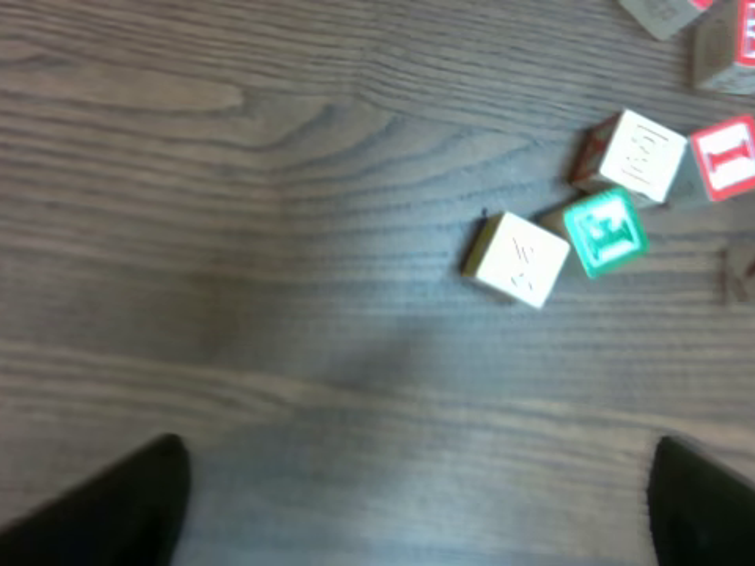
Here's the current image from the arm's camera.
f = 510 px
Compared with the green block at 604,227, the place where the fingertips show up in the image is lower.
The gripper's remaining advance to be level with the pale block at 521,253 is 4.7 inches.
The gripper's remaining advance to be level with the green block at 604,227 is 5.0 inches.
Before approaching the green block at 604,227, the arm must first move 3.1 inches to the right and 0.1 inches up.
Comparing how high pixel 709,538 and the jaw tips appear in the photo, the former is lower.
